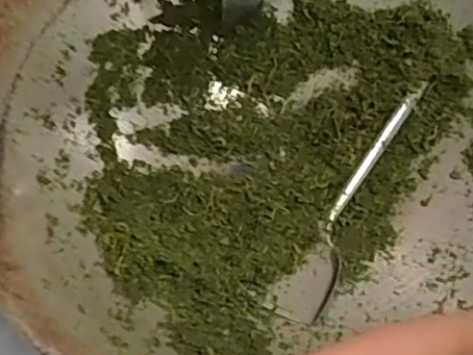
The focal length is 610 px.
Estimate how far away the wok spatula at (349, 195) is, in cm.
81.7
